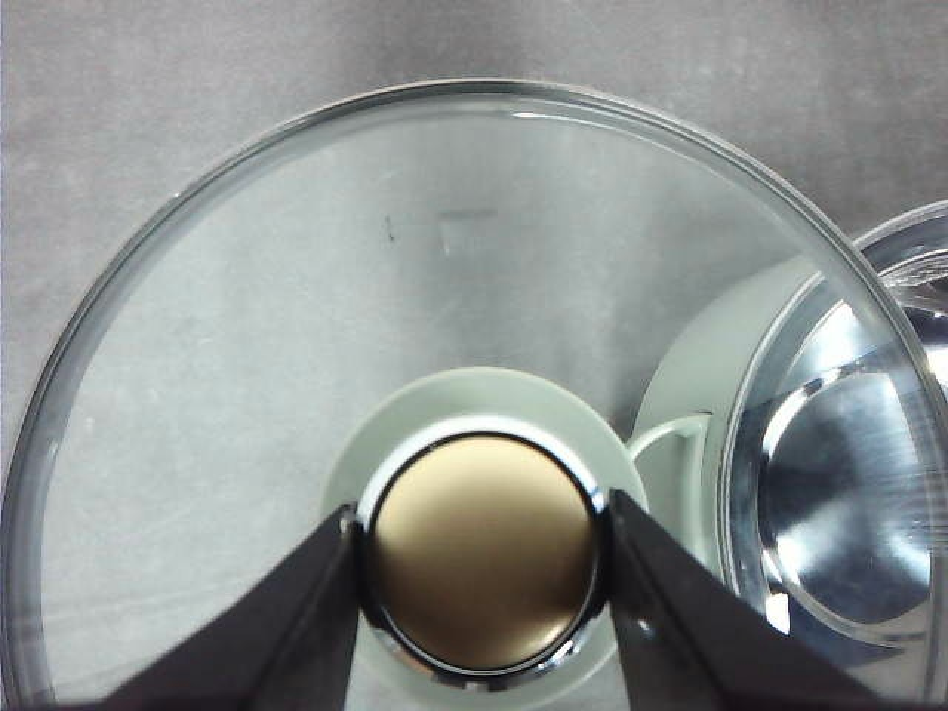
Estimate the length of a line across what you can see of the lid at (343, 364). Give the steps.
Real size ≈ 21.0 cm
Endpoints: (15, 456), (835, 229)
Size in pixels = √((835 - 15)² + (456 - 229)²) = 851 px
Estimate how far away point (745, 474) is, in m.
0.238
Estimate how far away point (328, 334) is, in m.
0.377
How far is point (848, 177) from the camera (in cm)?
39.6
